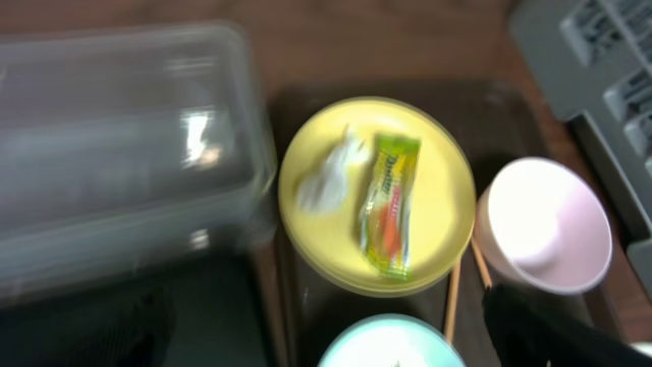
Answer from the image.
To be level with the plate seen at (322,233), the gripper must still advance 177 millimetres.
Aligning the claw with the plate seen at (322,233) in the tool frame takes 5 millimetres left and 99 millimetres down.
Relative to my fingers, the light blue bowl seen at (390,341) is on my right.
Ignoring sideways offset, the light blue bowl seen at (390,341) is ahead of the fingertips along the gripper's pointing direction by 118 millimetres.
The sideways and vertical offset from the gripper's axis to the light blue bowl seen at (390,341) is 52 millimetres right and 165 millimetres down.
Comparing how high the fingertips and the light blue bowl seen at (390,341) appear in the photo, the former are higher.
